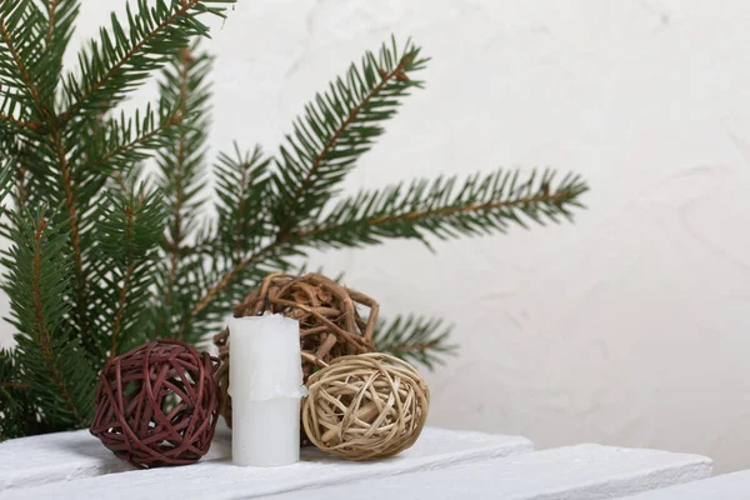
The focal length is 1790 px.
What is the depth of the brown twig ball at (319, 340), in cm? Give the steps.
Endpoints: (217, 381), (374, 299)
Physical span ≈ 12.2 cm
Apparent span = sqrt((374 - 217)^2 + (381 - 299)^2) = 177 px
Distance from the camera = focal length * physical span / apparent span = 1790 * 12.2 / 177 = 123.4 cm
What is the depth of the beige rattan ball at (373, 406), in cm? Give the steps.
Endpoints: (301, 406), (428, 406)
Physical span ≈ 8.3 cm
Apparent span = 428 - 301 = 127 px
Distance from the camera = focal length * physical span / apparent span = 1790 * 8.3 / 127 = 117.0 cm
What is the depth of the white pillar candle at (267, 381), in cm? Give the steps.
Endpoints: (265, 313), (265, 467)
Physical span ≈ 10.0 cm
Apparent span = 467 - 313 = 154 px
Distance from the camera = focal length * physical span / apparent span = 1790 * 10.0 / 154 = 116.2 cm
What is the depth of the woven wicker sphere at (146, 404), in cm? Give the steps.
Endpoints: (94, 404), (219, 404)
Physical span ≈ 8.1 cm
Apparent span = 219 - 94 = 125 px
Distance from the camera = focal length * physical span / apparent span = 1790 * 8.1 / 125 = 116.0 cm
